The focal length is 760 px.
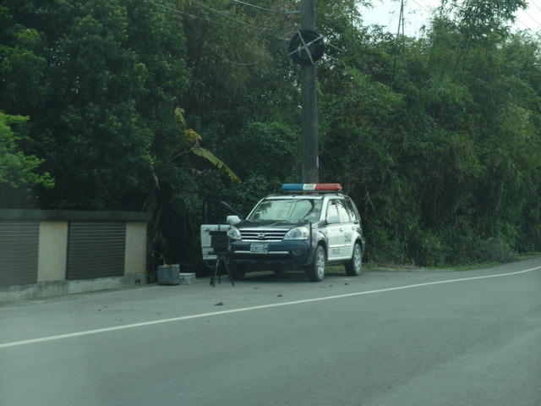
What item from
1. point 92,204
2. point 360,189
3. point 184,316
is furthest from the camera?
point 360,189

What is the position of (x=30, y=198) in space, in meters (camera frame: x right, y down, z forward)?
(-5.91, -0.11, 18.77)

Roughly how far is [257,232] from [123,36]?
5867 mm

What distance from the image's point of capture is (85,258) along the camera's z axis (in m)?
15.1

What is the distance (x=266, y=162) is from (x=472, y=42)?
380 inches

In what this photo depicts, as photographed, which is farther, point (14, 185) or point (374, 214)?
point (374, 214)

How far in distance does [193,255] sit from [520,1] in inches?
577

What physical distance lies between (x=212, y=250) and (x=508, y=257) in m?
15.7

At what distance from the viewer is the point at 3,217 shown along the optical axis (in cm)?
1305

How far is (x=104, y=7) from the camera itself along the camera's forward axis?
58.3 feet

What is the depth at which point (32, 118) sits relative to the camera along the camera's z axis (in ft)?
59.5

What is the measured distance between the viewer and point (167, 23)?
67.3 ft

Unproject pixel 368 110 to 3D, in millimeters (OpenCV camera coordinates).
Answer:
(3008, -2852, 23531)

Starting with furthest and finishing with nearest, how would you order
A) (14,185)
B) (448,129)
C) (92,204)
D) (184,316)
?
1. (448,129)
2. (92,204)
3. (14,185)
4. (184,316)

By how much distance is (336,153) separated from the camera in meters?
23.3

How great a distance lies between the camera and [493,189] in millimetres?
30938

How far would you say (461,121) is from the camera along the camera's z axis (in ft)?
92.0

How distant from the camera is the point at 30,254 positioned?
537 inches

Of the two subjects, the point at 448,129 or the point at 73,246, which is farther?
the point at 448,129

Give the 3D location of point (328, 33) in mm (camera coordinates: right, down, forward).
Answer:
(2105, -6162, 27766)

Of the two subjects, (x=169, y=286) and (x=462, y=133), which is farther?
(x=462, y=133)

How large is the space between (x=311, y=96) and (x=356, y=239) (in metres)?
4.56

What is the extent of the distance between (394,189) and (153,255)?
7889 mm
